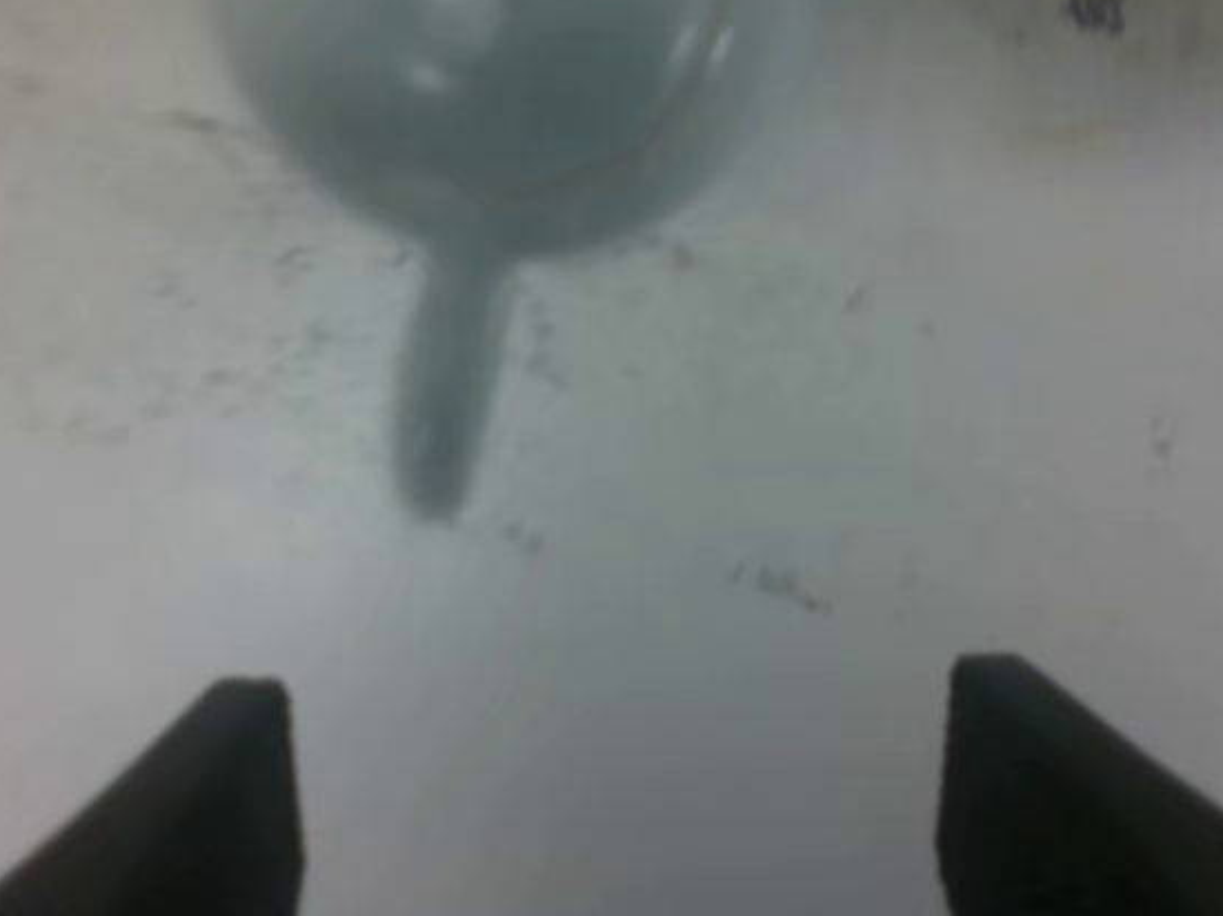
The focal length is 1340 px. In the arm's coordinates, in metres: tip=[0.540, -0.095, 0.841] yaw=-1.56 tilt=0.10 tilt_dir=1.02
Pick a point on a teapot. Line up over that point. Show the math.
Teapot: at (514, 30)
Spot straight below the gripper: (630, 379)
Error right in the picture ≈ -0.018 m
Error up in the picture ≈ 0.053 m
Picture right, in the arm's axes = (cos(yaw), sin(yaw)) = (cos(-1.56), sin(-1.56)) = (0.011, -1.000)
Picture up, in the arm's axes = (-sin(yaw), cos(yaw)) = (1.000, 0.011)
Move = error right × picture right + error up × picture up = -0.018 × (0.011, -1.000) + 0.053 × (1.000, 0.011) = (0.053, 0.019) m
Goal = tip + move = (0.540, -0.095) + (0.053, 0.019) = (0.593, -0.076) m
Distance to move = √(0.053² + 0.019²) = 0.056 m
Already lined up (within 0.02 m)? 0.056 ≥ 0.02, so no
